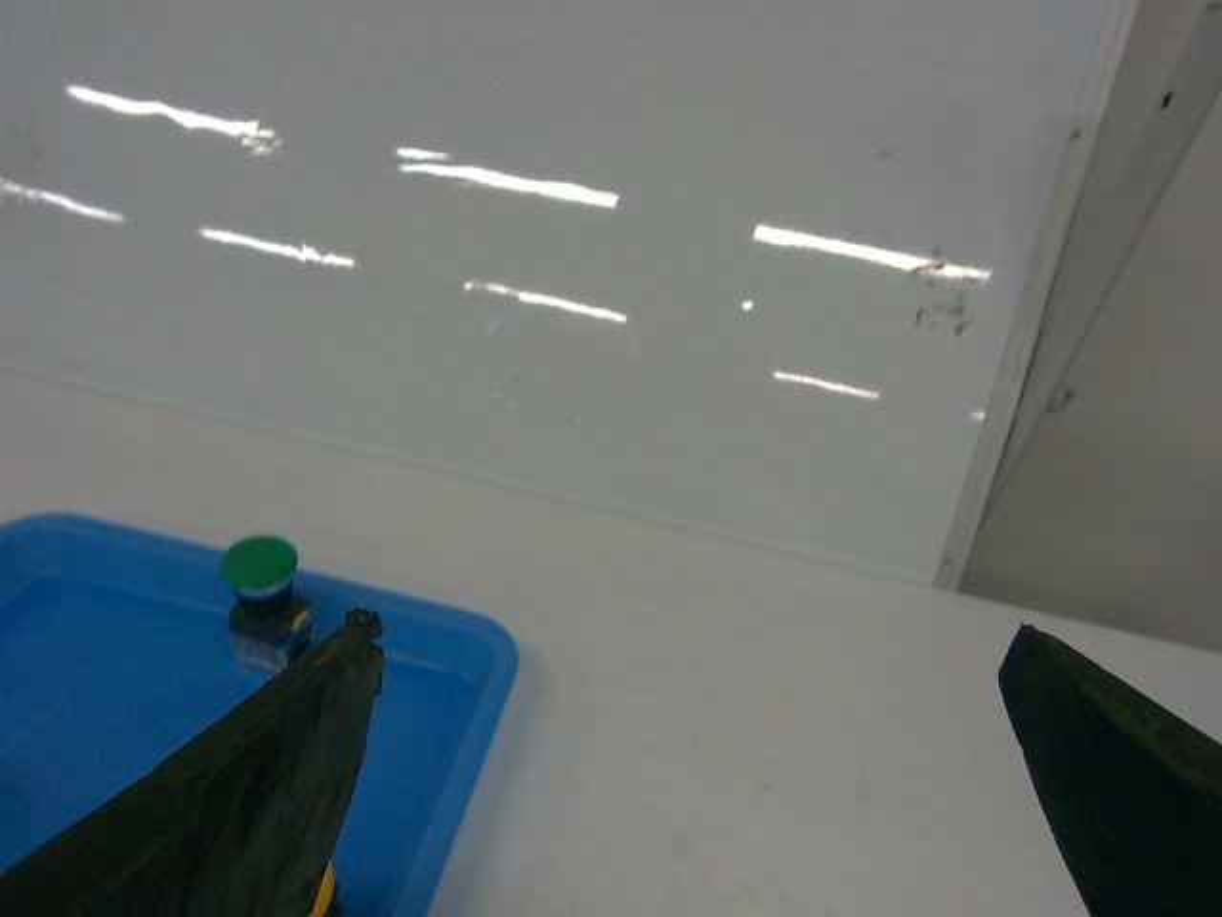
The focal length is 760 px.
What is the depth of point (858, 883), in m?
0.39
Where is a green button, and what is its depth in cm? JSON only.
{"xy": [260, 562], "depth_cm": 39.8}
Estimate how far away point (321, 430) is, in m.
0.63
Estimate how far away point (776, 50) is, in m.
0.53
